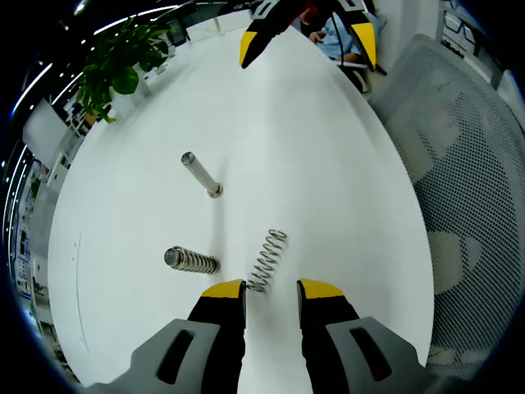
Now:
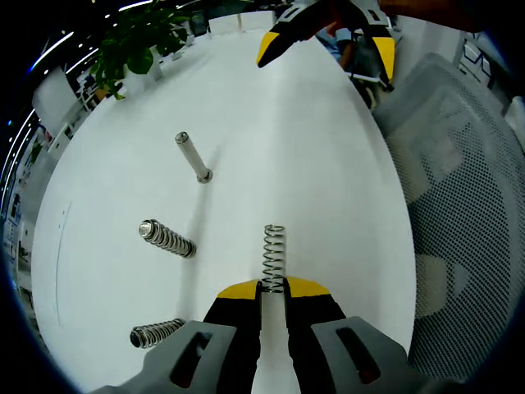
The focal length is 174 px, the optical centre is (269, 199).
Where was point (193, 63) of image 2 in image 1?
[178, 74]
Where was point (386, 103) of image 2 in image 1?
[382, 89]
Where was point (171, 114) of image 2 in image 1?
[167, 131]
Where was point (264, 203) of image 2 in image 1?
[277, 209]
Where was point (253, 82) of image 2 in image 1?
[240, 86]
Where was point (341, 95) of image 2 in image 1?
[332, 86]
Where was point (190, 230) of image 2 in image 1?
[212, 247]
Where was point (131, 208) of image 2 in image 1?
[146, 232]
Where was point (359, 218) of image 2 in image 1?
[369, 209]
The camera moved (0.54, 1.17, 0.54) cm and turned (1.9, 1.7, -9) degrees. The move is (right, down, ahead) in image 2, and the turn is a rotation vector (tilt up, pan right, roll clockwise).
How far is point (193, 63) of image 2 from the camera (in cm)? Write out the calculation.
Match in image 1: (178, 74)
Lens distortion: too large to triangulate
Estimated depth ≈ 40.0 cm
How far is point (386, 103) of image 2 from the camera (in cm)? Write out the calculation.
Match in image 1: (382, 89)
Lens distortion: too large to triangulate
Estimated depth ≈ 18.9 cm
